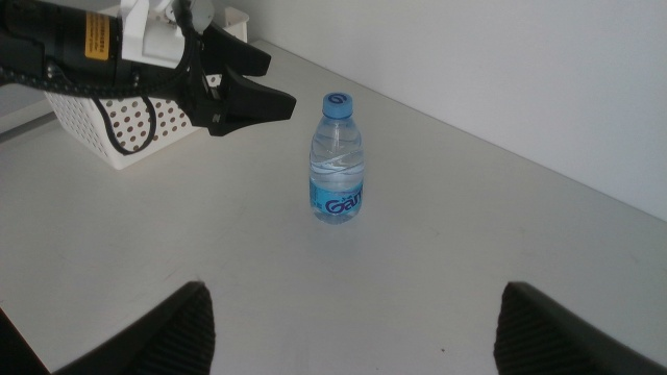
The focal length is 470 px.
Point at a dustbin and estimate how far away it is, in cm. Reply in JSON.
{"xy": [125, 135], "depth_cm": 62.0}
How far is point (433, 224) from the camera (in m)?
0.595
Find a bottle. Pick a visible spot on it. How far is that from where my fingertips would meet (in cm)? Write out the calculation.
Where the fingertips would meet: at (359, 312), depth ≈ 11.9 cm
Bottle: at (337, 156), depth ≈ 51.3 cm
Forward = object depth − fingertip depth = 51.3 − 11.9 = 39.4 cm
Right of the fingertips ≈ -0.3 cm
Down from the fingertips ≈ -6.5 cm
Distance = √(forward² + right² + down²) = √(39.4² + (-0.3)² + (-6.5)²) = 39.9 cm
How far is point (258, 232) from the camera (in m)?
0.581
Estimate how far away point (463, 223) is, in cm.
59.6
